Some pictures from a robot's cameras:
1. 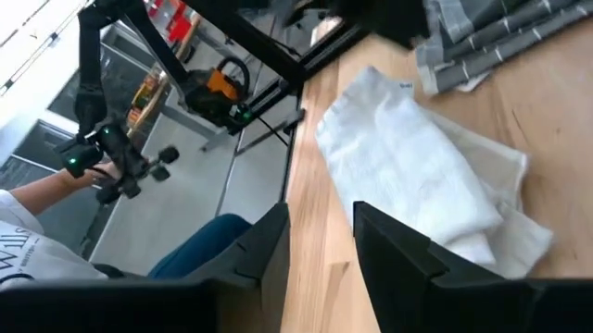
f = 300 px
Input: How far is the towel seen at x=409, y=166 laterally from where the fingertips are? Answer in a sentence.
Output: Seen from the wrist camera, the towel seen at x=409, y=166 is offset from the fingertips by 9.3 cm to the right.
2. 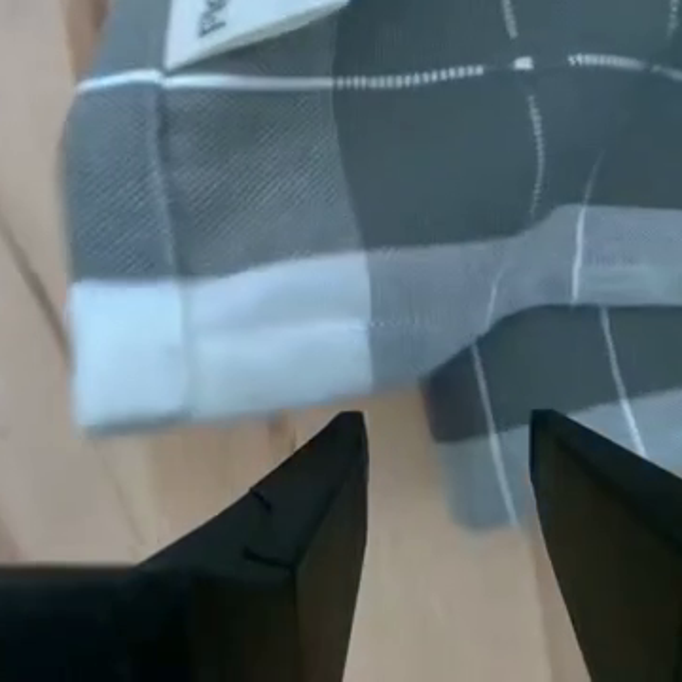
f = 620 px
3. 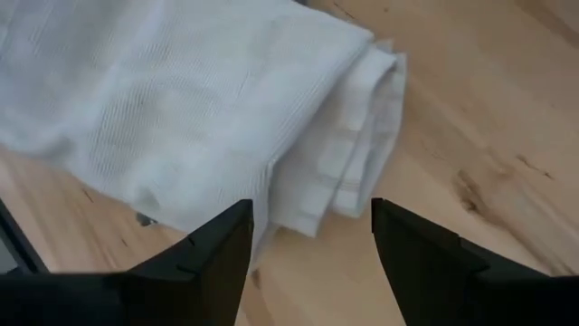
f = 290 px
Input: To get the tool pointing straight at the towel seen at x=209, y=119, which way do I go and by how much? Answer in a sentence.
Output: For a straight-on approach to the towel seen at x=209, y=119, shift the end effector 5.8 cm to the left and 1.9 cm up.
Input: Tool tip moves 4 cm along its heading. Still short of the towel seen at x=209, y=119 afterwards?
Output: Yes
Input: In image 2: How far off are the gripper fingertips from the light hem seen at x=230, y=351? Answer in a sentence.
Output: The light hem seen at x=230, y=351 sits 4.3 cm from the gripper's fingertips.
